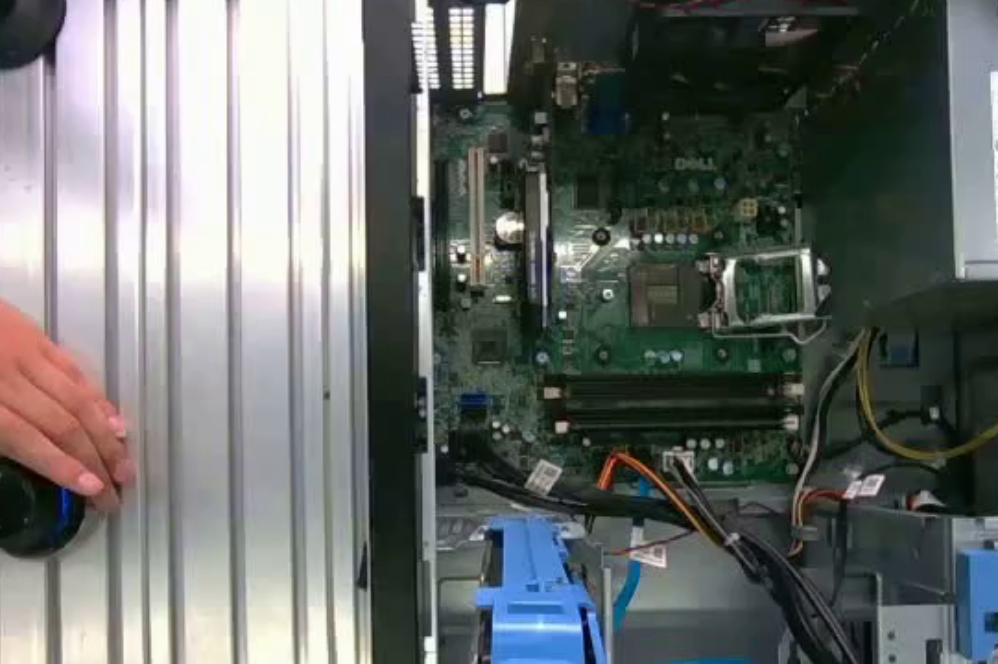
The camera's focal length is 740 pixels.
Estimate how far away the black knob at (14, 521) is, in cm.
42.9
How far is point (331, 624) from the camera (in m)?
0.48
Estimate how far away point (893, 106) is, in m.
0.37
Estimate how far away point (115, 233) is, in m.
0.47
